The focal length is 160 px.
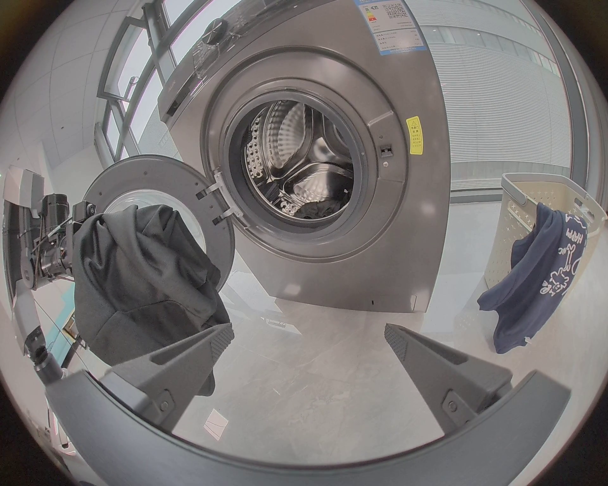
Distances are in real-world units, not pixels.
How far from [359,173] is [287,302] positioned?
555 mm

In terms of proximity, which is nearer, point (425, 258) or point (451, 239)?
point (425, 258)

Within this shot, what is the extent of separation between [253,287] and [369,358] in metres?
0.607

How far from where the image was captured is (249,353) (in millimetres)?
503

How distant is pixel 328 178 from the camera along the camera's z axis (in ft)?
1.871

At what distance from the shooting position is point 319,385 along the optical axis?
0.358m

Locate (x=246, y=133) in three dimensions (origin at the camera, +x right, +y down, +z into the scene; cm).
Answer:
(-13.3, -25.0, 32.4)

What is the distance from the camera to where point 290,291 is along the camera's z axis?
1.884ft

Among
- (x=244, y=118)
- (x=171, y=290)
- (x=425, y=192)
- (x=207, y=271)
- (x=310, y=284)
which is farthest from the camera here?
(x=310, y=284)

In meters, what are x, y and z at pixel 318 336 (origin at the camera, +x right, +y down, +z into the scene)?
(0.043, 0.303, 0.486)

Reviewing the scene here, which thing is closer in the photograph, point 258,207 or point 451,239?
point 258,207

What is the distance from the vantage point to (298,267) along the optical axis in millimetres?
466

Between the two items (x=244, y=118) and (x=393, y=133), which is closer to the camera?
(x=393, y=133)

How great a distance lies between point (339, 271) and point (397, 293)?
0.167 metres

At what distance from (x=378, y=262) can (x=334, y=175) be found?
1.160 feet

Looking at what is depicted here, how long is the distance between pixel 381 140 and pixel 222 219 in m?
0.390

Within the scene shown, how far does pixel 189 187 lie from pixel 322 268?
0.389 meters

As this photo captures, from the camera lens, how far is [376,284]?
390 mm

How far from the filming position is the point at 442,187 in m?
0.203

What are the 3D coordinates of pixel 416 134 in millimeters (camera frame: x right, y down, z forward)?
(156, -151, 177)

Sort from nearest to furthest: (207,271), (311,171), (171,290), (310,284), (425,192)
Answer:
(171,290)
(207,271)
(425,192)
(310,284)
(311,171)

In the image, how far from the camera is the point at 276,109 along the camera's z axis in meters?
0.481

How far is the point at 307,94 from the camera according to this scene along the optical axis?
0.649 ft
